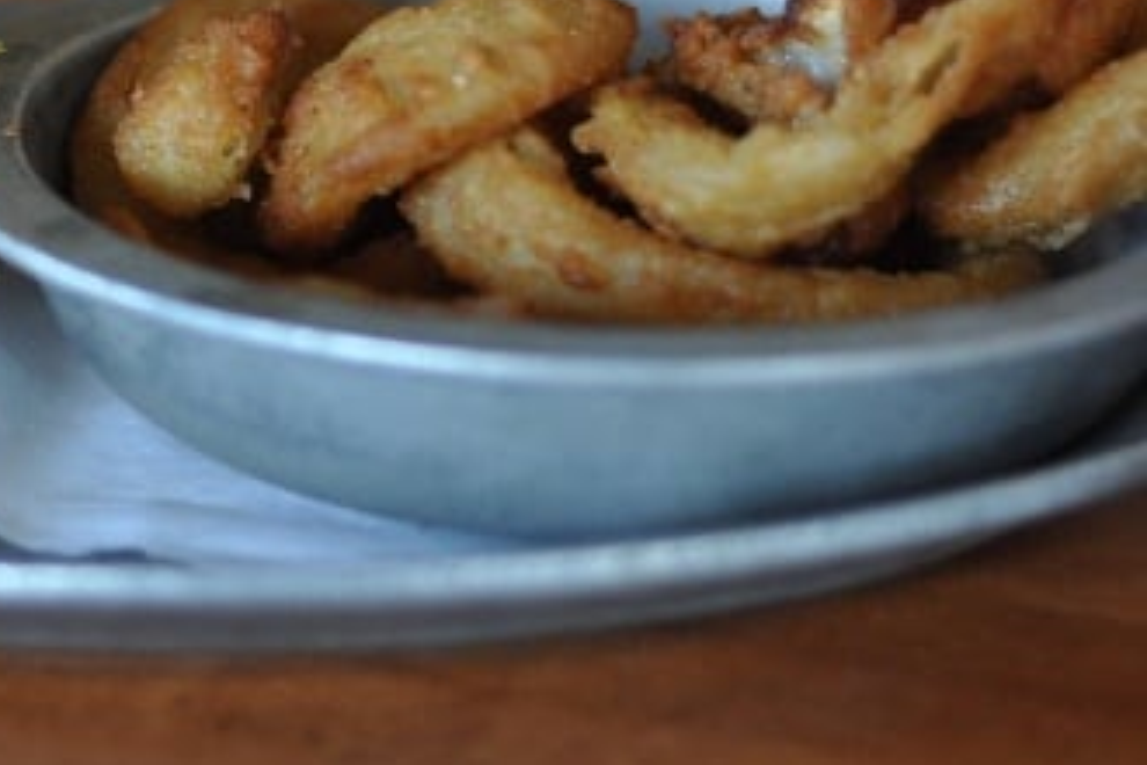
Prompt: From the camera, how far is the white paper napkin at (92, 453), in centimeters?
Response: The depth of the white paper napkin at (92, 453) is 55.1 cm.

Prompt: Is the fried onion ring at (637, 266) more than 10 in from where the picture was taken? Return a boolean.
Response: true

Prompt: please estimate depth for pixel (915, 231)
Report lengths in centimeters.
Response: The estimated depth of pixel (915, 231) from the camera is 54.2 cm.

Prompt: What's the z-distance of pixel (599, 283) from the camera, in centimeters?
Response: From the viewpoint of this photo, pixel (599, 283) is 51.6 cm away.

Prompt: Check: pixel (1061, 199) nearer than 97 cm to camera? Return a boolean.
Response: true

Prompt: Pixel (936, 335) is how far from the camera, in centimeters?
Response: The estimated depth of pixel (936, 335) from the camera is 48.0 cm.

